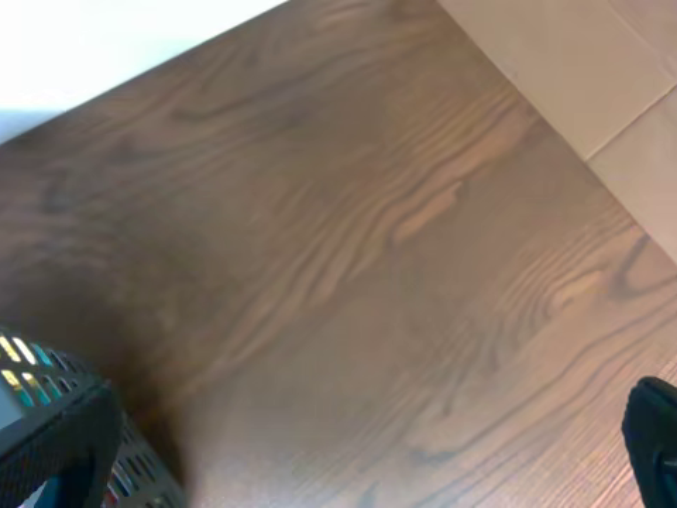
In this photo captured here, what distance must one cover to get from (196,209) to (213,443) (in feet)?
0.818

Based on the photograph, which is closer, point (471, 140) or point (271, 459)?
point (271, 459)

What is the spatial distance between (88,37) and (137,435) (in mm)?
398

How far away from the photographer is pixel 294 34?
23.63 inches

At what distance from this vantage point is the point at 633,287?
53.3 centimetres

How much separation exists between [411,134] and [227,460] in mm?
421

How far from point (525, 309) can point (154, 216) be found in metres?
0.434

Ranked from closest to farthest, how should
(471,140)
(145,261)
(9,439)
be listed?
(9,439) → (145,261) → (471,140)

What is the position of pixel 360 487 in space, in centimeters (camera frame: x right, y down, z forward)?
(2.3, 23.6, 46.0)

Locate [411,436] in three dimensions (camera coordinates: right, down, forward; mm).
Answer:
(77, 192, 476)

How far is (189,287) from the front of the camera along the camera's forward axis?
505 millimetres

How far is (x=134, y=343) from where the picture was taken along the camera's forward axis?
48.6cm

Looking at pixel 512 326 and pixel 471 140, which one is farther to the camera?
pixel 471 140

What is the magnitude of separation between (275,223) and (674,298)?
1.632ft

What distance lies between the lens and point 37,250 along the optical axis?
1.663 feet

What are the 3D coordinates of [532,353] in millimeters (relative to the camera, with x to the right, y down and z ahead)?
(222, 114, 505)

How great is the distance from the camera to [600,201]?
1.843ft

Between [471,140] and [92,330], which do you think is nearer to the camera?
[92,330]

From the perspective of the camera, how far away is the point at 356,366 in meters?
0.492

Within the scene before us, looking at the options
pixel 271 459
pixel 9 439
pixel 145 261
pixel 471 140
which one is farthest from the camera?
pixel 471 140

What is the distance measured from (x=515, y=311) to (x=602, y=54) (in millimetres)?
297

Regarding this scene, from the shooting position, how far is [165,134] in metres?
0.551

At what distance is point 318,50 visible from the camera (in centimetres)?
59.6
